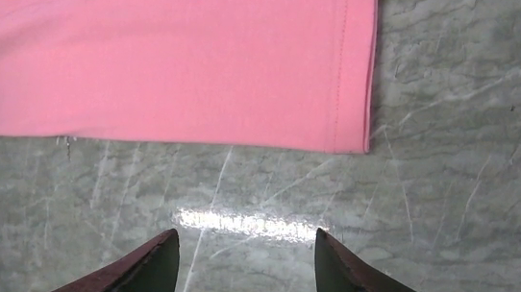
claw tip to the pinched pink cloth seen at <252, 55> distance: 5.4 inches
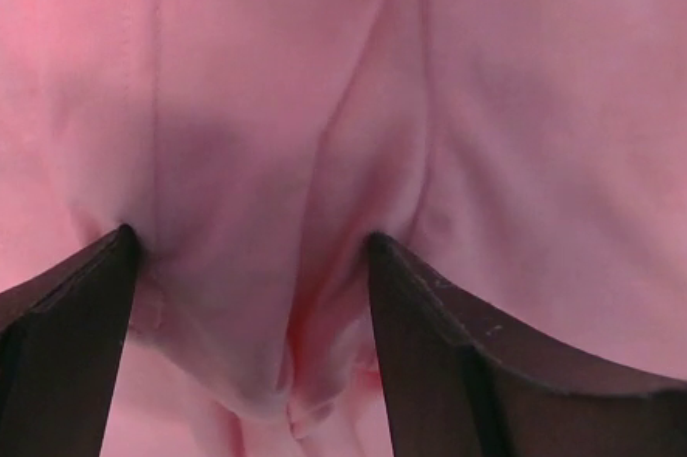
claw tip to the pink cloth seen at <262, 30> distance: 2.1 inches
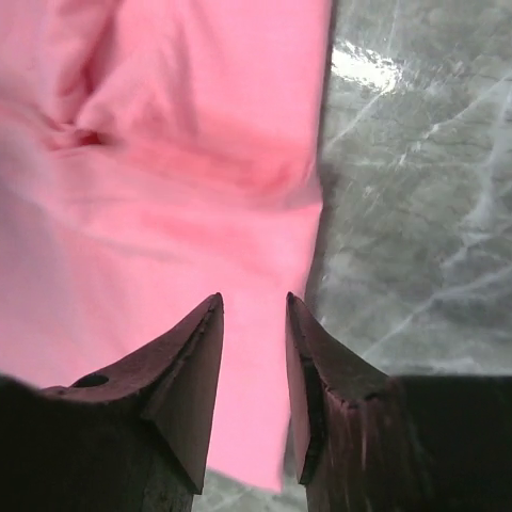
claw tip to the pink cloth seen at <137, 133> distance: 4.2 inches
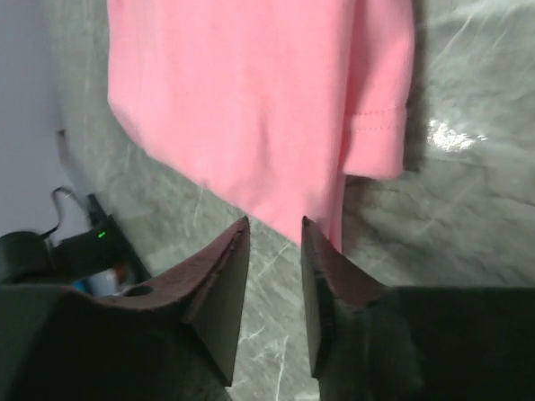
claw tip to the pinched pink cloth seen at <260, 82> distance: 2.5 inches
